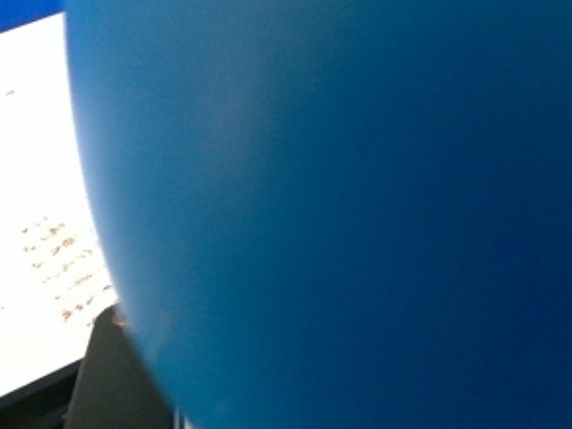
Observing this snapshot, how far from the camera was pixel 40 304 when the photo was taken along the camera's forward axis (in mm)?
186

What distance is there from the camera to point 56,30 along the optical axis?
1.072 ft

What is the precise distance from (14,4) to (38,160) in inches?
6.28

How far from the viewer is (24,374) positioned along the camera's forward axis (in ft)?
0.55

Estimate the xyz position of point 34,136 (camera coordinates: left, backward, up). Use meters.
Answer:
(0.143, -0.253, 0.044)

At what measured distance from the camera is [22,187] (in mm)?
228

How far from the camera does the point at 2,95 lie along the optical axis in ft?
0.91

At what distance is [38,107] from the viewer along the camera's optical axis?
27.0cm

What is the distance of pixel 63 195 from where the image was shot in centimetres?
22.4

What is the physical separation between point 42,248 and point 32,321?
0.04 m

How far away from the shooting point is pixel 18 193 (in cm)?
22.6

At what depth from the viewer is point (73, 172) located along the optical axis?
234mm

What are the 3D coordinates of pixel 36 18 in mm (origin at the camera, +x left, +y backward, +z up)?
(188, -335, 148)

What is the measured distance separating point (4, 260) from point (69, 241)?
0.03 metres

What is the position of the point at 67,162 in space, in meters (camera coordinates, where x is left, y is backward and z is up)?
(0.117, -0.239, 0.028)
